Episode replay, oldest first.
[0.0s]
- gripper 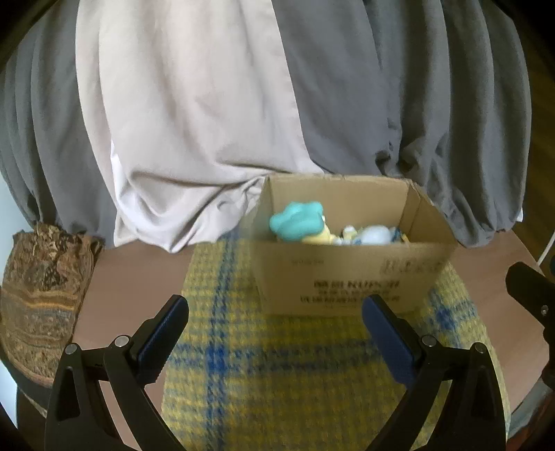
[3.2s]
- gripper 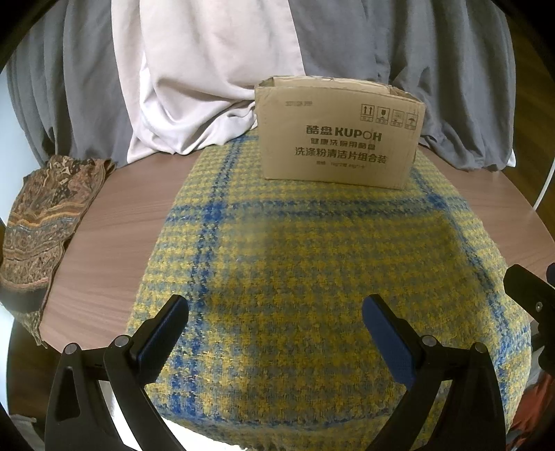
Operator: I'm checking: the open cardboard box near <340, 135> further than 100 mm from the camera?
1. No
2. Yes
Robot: 2
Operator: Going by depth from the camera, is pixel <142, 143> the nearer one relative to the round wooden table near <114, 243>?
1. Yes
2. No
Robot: 2
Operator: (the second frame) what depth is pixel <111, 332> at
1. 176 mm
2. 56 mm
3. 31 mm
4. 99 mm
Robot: 1
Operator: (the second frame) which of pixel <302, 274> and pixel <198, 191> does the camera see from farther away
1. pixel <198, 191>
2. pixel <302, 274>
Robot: 1
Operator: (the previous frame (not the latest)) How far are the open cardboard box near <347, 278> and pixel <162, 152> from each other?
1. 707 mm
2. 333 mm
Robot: 2
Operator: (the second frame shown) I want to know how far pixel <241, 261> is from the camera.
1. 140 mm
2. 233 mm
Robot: 2
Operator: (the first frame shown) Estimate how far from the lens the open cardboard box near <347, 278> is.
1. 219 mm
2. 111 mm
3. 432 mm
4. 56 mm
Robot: 1
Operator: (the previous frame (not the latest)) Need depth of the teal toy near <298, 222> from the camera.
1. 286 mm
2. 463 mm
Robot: 1
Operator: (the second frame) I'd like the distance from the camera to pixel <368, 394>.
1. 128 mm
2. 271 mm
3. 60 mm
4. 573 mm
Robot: 1
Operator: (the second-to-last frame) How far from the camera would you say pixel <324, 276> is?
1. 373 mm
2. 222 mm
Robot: 2
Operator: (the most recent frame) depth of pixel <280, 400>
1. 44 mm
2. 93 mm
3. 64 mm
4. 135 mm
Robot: 4
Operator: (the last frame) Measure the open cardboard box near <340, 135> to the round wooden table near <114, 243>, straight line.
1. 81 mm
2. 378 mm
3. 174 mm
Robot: 2
